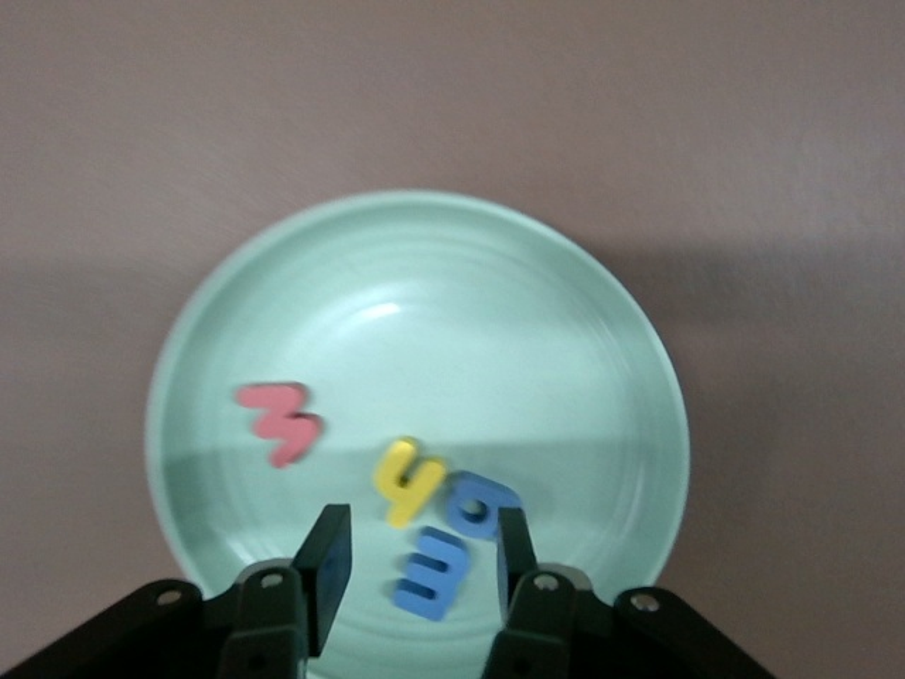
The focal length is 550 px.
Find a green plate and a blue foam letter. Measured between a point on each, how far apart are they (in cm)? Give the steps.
Green plate: at (439, 318), depth ~ 21.4 cm
Blue foam letter: at (439, 566), depth ~ 23.1 cm
Difference in the image plane ~ 10.4 cm
Depth difference = 23.1 - 21.4 = 1.7 cm
Straight-line distance = sqrt(difference in the image plane**2 + depth difference**2) = sqrt(10.4**2 + 1.7**2) = 10.5 cm
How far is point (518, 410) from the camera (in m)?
0.22
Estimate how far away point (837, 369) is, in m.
0.22
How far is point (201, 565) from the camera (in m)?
0.21
